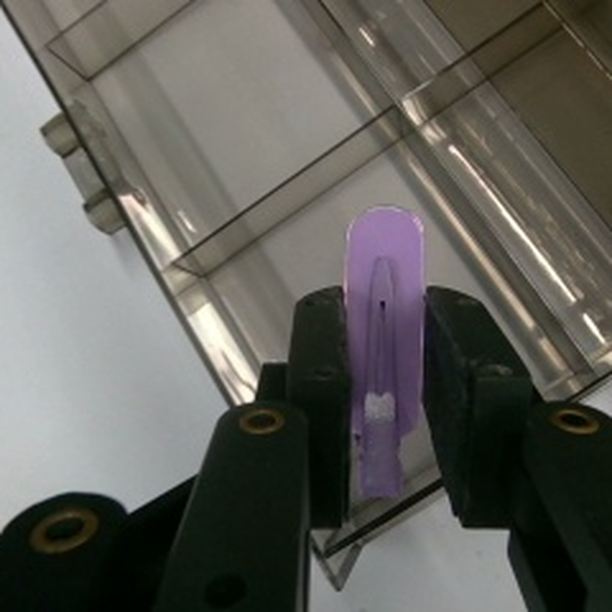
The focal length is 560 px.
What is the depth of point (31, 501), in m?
0.146
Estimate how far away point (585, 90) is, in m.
0.136
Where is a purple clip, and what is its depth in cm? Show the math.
Location: (383, 253)
Edges: (383, 207), (383, 495)
Span in pixels = 495 − 207 = 288 px
True span ≈ 4.8 cm
Distance = focal length × true span / span in pixels = 560 × 4.8 / 288 = 9.3 cm
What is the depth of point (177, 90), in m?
0.155
